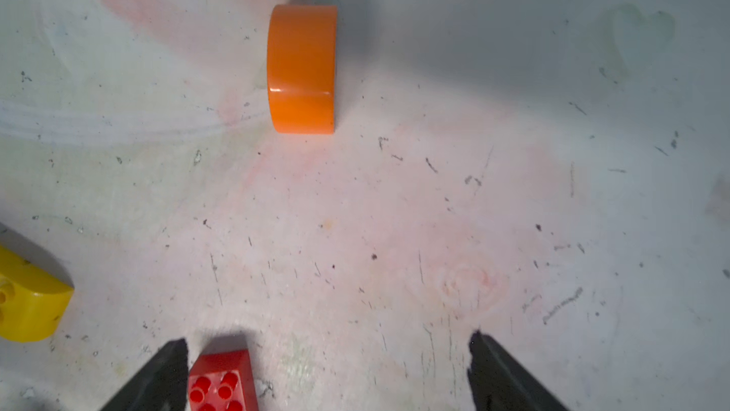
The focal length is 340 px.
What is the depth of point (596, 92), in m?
0.202
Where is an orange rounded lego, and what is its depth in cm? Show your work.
Pixel: (302, 67)
Edge pixels: (266, 68), (335, 70)
Size in the image = sqrt((335 - 266)^2 + (70 - 68)^2) = 69 px
Physical size ≈ 3.3 cm
Distance = focal length * physical size / size in the image = 340 * 3.3 / 69 = 16.3 cm
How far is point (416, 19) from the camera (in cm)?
20.5
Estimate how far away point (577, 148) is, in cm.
20.4
